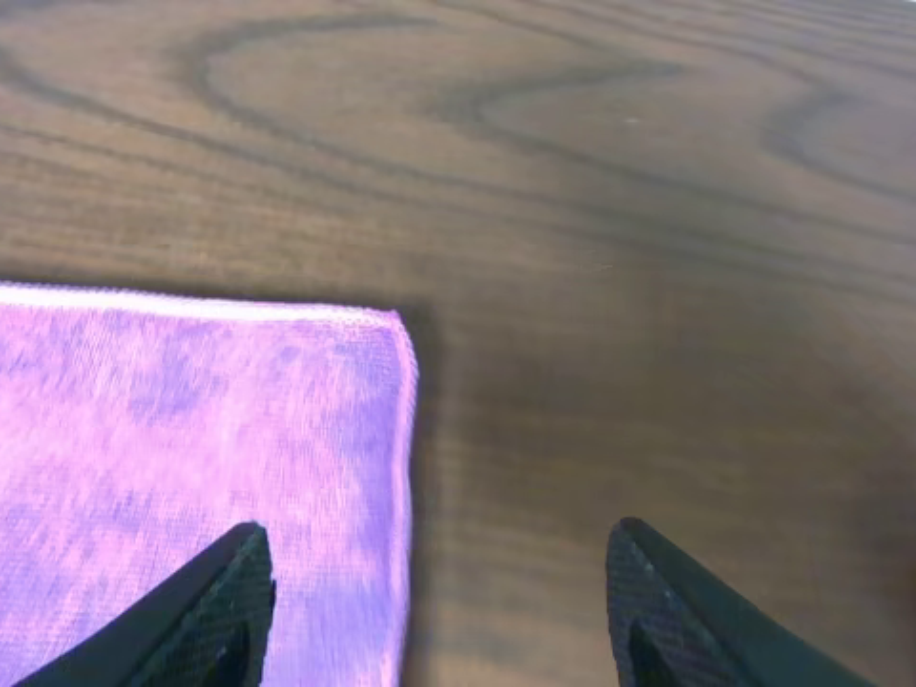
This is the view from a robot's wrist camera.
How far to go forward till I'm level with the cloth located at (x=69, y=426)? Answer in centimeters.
9.0 cm
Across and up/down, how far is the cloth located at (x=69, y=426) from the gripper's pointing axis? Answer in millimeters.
Left by 113 mm, then down by 32 mm
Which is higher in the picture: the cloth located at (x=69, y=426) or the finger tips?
The cloth located at (x=69, y=426)
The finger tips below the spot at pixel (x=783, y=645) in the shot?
No
